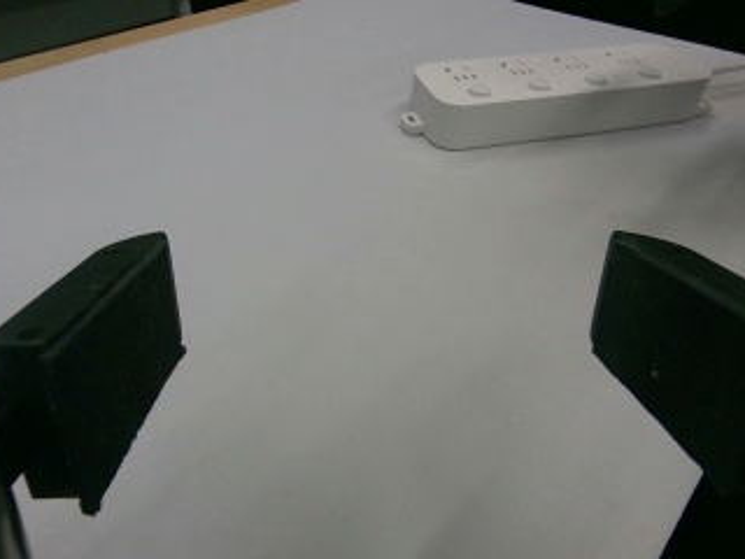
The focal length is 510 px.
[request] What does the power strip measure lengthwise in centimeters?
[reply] 19.9
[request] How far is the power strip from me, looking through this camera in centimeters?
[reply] 30.7
